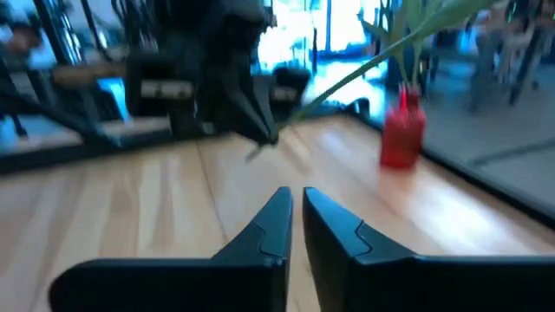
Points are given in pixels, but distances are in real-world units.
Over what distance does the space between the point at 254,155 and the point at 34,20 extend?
154.9 cm

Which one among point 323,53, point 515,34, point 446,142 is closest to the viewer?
point 446,142

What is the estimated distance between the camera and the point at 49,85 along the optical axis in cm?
137.4

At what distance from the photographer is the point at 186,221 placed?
0.36 m

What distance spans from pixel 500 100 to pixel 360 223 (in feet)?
12.68

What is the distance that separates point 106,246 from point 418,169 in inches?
17.69

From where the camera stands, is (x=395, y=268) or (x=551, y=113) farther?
(x=551, y=113)

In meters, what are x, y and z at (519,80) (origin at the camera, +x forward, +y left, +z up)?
(2.883, -2.517, 0.753)

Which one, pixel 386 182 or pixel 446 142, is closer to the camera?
pixel 386 182

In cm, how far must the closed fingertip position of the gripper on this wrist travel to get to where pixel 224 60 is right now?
19.2

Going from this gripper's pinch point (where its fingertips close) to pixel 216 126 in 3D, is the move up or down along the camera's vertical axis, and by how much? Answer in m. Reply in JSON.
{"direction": "up", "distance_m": 0.043}

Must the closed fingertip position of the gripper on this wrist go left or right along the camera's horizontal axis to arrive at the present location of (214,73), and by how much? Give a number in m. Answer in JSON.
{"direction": "left", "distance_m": 0.064}

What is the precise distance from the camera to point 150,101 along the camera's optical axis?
23.8 cm

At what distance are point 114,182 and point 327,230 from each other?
0.47m

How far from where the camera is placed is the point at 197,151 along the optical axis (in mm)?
536

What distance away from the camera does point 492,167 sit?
1.97 meters

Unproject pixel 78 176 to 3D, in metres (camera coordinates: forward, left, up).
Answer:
(0.474, 0.334, -0.039)

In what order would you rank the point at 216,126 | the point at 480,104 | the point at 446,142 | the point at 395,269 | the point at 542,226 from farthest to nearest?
the point at 480,104 > the point at 446,142 > the point at 542,226 > the point at 216,126 > the point at 395,269

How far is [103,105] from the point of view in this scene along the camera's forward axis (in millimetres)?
1447

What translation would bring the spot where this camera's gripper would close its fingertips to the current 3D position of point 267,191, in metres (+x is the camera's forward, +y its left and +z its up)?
(0.303, 0.023, -0.038)

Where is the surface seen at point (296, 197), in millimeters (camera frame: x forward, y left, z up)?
(398, -28, -62)

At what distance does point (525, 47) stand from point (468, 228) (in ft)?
11.52

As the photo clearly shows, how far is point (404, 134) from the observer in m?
0.42

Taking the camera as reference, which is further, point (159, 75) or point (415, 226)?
point (415, 226)

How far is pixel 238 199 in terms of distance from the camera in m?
0.40

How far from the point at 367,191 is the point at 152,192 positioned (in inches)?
12.45

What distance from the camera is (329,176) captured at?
442 mm
